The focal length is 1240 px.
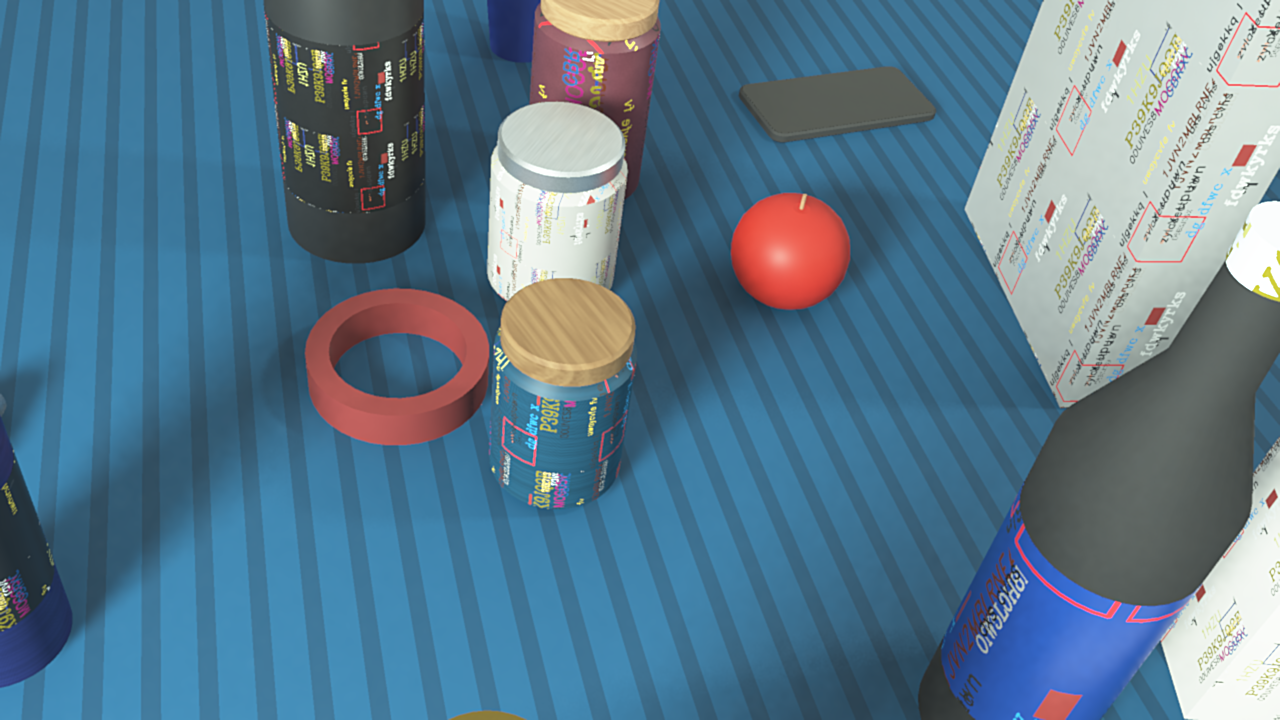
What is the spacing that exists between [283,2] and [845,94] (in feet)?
1.537

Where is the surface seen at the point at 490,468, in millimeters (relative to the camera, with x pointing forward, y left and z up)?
(671, 81, -59)

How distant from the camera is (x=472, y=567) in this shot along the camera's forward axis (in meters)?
0.624

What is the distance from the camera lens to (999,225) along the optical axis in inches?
32.89

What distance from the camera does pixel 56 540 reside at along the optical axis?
60.7 cm

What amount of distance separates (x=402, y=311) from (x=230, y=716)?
0.847 ft

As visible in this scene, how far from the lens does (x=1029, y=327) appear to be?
794 mm

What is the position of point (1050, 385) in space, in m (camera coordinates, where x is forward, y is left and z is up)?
(0.767, -0.255, -0.016)

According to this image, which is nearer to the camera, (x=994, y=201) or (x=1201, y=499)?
(x=1201, y=499)

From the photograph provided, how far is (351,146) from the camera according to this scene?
713 millimetres

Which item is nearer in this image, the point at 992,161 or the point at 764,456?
the point at 764,456

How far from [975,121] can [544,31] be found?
0.391m

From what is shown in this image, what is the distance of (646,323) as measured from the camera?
30.21 inches

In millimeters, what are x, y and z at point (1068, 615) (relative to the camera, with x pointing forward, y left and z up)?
(481, -167, -100)

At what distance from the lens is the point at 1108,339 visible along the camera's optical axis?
715mm

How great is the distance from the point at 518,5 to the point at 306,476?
431 mm

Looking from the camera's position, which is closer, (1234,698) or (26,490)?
(26,490)

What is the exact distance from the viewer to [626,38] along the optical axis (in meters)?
0.751

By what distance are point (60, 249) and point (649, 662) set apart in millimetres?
445

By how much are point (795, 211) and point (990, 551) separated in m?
0.289

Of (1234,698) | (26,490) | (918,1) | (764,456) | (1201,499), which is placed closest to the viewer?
(1201,499)

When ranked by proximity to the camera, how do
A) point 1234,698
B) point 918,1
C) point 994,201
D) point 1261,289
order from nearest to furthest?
point 1261,289
point 1234,698
point 994,201
point 918,1

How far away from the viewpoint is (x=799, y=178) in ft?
2.937
